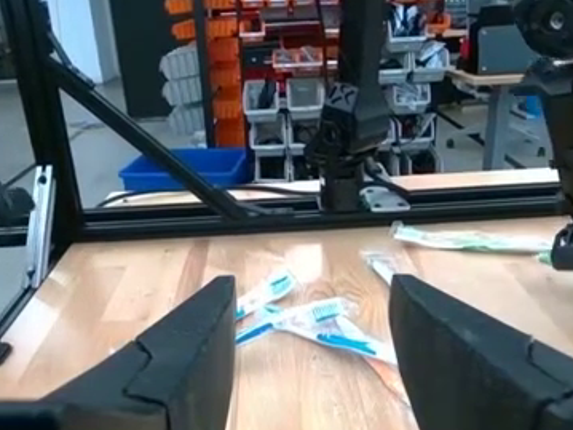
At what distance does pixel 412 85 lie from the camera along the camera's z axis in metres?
2.145

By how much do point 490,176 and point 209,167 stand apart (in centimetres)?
169.4

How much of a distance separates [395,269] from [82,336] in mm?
325

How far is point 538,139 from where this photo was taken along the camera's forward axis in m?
3.488

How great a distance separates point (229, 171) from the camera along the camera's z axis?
2.320 meters

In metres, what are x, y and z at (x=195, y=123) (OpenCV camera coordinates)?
(-0.481, -0.479, 2.686)

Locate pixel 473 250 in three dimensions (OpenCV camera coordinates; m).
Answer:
(0.211, 0.040, 0.596)

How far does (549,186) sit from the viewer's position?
71.3 centimetres

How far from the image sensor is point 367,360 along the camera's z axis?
0.427 metres

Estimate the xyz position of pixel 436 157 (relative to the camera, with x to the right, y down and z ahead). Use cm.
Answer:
(66.4, -25.7, 232.8)

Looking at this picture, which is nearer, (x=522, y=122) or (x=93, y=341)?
(x=93, y=341)

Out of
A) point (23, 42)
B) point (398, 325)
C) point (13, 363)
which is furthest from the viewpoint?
point (23, 42)

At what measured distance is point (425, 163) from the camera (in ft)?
7.689

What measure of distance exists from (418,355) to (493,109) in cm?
263.8

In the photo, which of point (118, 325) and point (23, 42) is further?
point (23, 42)

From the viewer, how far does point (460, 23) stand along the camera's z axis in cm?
214.8

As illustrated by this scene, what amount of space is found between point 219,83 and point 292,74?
523 mm

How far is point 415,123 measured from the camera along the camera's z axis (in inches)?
88.61

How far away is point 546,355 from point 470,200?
25.67 inches

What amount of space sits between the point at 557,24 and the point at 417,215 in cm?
29.6

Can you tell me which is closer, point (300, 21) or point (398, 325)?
point (398, 325)

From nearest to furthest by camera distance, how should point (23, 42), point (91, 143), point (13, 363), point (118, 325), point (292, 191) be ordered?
point (13, 363), point (118, 325), point (23, 42), point (292, 191), point (91, 143)

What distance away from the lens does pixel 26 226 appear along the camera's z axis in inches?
25.80
